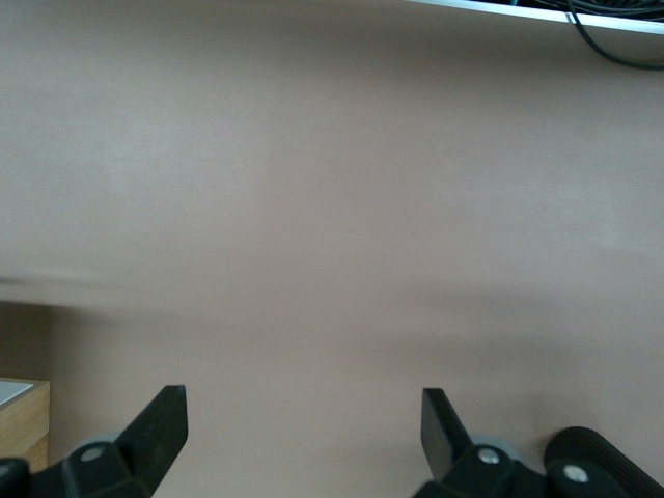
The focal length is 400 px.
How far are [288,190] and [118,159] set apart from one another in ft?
0.739

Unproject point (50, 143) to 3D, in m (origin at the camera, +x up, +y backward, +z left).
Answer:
(0.139, -0.516, 0.369)

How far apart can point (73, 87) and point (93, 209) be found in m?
0.156

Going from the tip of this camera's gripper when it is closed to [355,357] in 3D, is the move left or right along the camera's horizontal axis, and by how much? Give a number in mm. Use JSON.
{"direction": "right", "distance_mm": 39}

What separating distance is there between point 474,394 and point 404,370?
0.106m

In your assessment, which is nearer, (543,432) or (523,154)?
(523,154)

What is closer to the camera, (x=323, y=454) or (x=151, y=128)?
(x=151, y=128)

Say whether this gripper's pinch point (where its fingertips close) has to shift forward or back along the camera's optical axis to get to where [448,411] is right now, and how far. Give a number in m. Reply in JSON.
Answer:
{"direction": "back", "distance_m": 0.036}

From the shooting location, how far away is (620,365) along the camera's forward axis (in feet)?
1.825

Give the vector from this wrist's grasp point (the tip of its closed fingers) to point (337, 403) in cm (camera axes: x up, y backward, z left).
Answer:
(-15.1, -38.9, -1.5)

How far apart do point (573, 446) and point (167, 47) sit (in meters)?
0.749

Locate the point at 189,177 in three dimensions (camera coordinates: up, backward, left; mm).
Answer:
(95, -523, 190)

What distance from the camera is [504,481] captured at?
0.095 metres

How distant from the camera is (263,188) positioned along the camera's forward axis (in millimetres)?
525

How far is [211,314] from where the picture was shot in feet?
1.769

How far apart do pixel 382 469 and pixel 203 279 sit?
0.364 metres

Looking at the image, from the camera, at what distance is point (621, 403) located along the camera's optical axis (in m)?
0.561

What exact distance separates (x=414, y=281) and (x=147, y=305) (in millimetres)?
360

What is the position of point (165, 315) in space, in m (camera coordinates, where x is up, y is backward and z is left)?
(-0.088, -0.539, 0.228)

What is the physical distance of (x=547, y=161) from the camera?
528 mm

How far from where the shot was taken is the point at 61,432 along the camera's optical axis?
0.553 metres

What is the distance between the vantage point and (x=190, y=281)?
535mm

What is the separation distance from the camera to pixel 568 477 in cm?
9.4

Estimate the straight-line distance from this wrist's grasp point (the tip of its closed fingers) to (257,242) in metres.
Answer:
0.385
